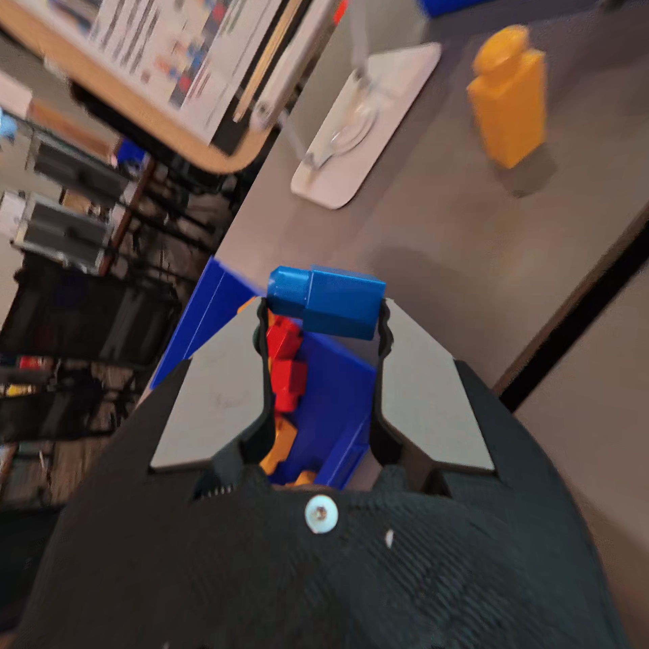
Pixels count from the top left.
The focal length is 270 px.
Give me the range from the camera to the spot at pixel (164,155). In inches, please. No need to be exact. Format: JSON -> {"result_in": 60}
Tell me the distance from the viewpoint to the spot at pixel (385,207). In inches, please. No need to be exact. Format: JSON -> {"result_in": 13}
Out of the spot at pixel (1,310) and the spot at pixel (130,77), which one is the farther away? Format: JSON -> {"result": "spot at pixel (1,310)"}
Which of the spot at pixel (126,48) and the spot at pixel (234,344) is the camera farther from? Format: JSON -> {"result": "spot at pixel (126,48)"}
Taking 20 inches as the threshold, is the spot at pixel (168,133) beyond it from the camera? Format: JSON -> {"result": false}
